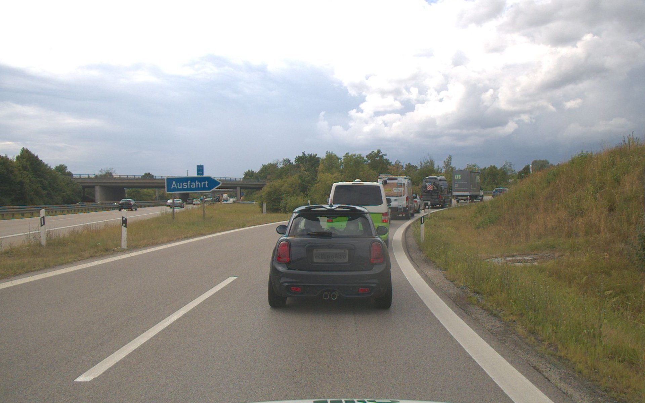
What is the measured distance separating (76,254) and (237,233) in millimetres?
8491

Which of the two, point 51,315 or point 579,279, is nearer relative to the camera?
point 51,315

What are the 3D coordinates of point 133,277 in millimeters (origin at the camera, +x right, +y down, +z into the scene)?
(-3707, 1442, 10357)

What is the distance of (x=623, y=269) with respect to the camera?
1057cm

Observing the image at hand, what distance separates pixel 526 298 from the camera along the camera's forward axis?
703 cm

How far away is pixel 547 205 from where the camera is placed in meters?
20.0

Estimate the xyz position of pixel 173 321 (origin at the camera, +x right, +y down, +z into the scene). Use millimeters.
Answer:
(-1923, 1471, 6773)

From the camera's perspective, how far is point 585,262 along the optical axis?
11.4 meters

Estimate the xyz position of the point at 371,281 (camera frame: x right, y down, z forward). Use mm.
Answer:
(579, 1048, 7186)

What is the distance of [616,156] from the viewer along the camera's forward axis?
60.5ft

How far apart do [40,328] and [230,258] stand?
7327 mm

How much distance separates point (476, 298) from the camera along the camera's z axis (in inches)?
346

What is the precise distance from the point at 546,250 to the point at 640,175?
12.5 feet

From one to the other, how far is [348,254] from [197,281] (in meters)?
3.78

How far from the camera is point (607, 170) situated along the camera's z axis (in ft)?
59.5

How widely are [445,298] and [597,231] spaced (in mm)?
7544

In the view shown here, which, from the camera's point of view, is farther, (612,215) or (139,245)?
(139,245)

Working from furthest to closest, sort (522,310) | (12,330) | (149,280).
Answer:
(149,280)
(522,310)
(12,330)

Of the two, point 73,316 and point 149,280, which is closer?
point 73,316

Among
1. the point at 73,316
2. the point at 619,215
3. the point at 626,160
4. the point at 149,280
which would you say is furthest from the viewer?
the point at 626,160

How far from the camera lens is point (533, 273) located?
440 inches

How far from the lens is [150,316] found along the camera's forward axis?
7.12 meters

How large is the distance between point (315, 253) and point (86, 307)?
3.39 meters
